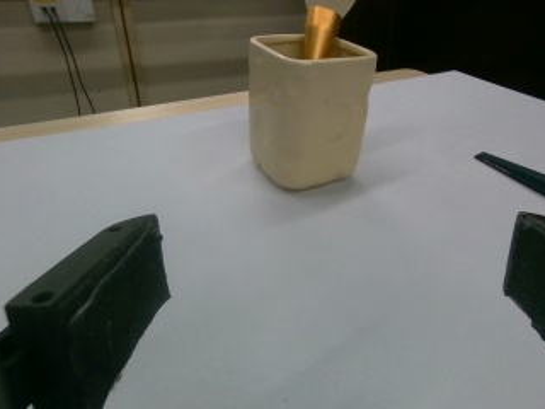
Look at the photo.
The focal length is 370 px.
**Question:** At what distance from the camera does point (x=213, y=28) appear, in cm? Write numbers in words.
**Answer:** One hundred forty-seven centimetres.

**Question:** How much extra depth does point (x=435, y=172) have over the cream square cup seen at (x=312, y=108), in cm? Write numbers in words.
**Answer:** Eight centimetres.

**Question:** What's the distance from my viewpoint to point (x=167, y=53), in cm? Write numbers in words.
**Answer:** One hundred forty-three centimetres.

